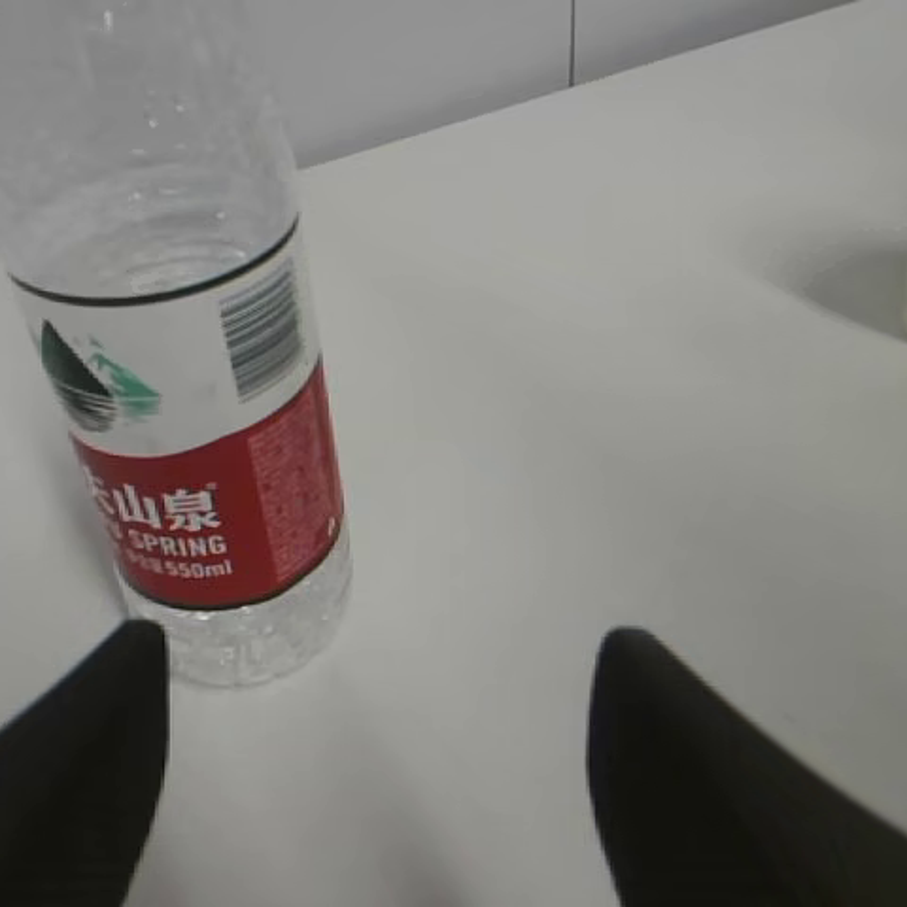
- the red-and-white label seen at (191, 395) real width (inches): 2.2
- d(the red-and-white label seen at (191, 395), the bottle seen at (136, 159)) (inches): 1.8
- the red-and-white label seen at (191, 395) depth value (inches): 7.2
